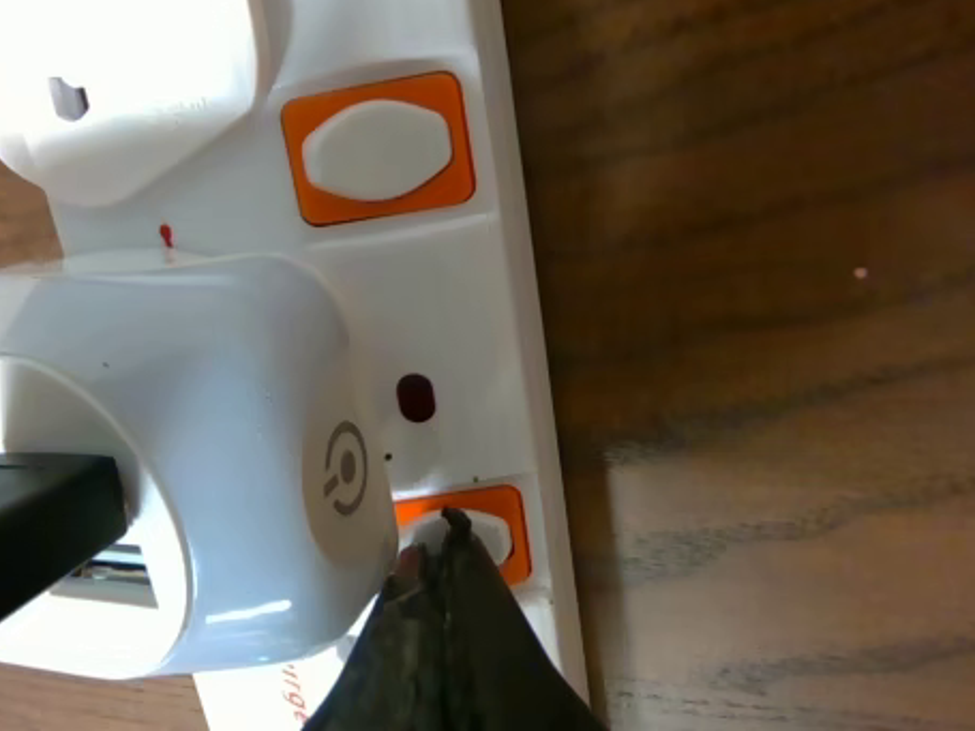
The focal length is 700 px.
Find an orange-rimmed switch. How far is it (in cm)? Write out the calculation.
Position in the image: (378, 140)
Opposite edges: (292, 165), (465, 135)
Apparent span = √((465 − 292)² + (165 − 135)²) = 176 px
Physical span ≈ 2.1 cm
Depth = focal length × physical span ÷ apparent span = 700 × 2.1 ÷ 176 = 8.4 cm
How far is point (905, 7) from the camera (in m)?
0.080
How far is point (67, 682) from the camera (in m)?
0.182
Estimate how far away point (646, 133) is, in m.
0.093
